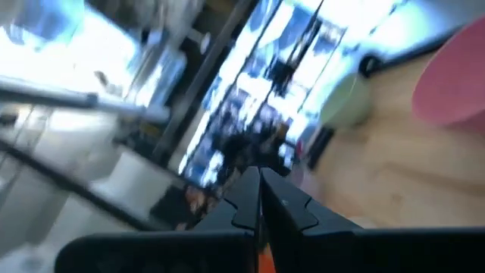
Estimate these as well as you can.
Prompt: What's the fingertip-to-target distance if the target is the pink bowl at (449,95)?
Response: It measures 32.8 centimetres.

